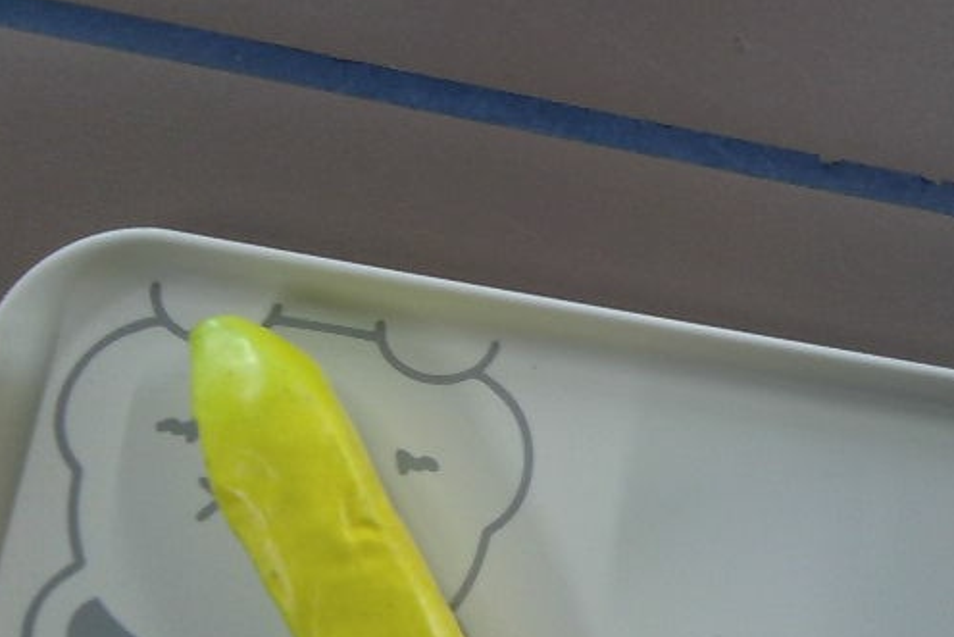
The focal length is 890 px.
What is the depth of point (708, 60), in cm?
25.0
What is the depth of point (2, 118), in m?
0.223
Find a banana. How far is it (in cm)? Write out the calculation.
Position in the image: (301, 493)
Endpoints: (263, 574), (393, 508)
Size in the image = sqrt((393 - 263)^2 + (574 - 508)^2) = 146 px
Physical size: about 2.9 cm
Distance from the camera = focal length * physical size / size in the image = 890 * 2.9 / 146 = 17.7 cm
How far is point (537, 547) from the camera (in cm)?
22.1
